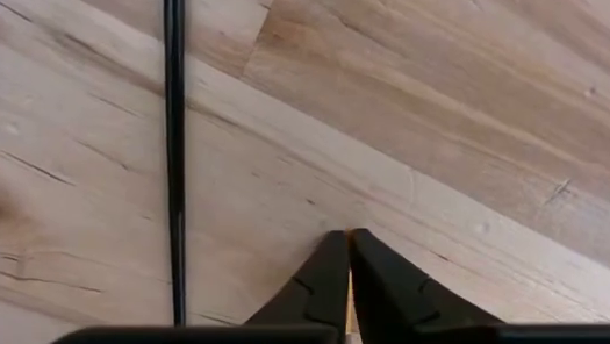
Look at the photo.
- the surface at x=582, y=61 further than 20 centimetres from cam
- No.
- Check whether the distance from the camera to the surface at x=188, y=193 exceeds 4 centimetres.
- Yes.
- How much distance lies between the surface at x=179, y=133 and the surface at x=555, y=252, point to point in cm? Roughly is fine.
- 10 centimetres.
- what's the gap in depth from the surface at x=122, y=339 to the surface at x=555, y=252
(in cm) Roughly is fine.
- 6 centimetres.
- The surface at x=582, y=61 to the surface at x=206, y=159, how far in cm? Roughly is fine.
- 9 centimetres.
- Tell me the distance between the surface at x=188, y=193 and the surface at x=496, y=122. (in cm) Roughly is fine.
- 8 centimetres.
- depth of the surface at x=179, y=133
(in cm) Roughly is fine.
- 9 centimetres.
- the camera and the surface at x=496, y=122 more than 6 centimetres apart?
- Yes.
